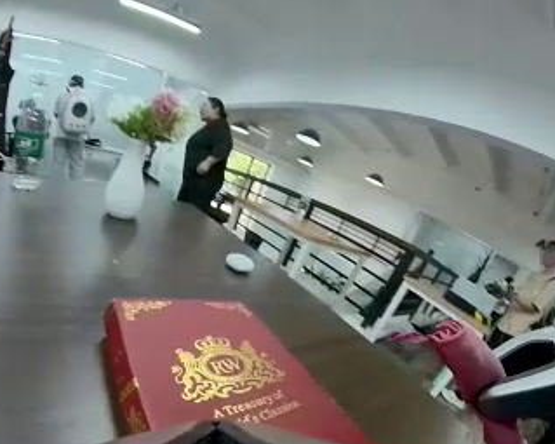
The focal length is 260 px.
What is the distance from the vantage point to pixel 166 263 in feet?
1.52

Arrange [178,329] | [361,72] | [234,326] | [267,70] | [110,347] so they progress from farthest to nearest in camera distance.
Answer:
[267,70], [361,72], [234,326], [178,329], [110,347]

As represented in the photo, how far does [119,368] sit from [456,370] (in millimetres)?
275

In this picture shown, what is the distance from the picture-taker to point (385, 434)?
256 millimetres

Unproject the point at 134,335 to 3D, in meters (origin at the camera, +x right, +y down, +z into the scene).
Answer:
(-0.119, 0.093, 0.184)

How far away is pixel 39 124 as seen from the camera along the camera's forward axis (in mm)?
554

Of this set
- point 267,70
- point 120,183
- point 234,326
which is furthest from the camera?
point 267,70

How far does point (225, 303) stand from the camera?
302 mm

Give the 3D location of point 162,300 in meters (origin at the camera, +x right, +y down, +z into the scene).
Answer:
(-0.120, 0.080, 0.249)

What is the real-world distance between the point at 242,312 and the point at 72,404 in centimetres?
20.9

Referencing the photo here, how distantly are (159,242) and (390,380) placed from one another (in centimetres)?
54.2

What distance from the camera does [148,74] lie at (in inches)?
167.22

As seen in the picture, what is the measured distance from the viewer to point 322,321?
0.51 m

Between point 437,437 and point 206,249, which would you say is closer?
point 437,437

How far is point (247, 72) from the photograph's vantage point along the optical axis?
4.52 metres

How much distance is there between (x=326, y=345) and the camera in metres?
0.41

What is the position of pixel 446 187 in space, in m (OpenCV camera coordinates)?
(3.087, -0.742, 4.744)

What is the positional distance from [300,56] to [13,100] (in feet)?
13.76

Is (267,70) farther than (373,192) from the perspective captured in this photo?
No

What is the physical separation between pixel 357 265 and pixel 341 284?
409 millimetres

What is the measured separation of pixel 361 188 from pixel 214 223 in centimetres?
505.1

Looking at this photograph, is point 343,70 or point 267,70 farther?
point 267,70

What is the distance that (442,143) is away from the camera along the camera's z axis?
14.324 ft
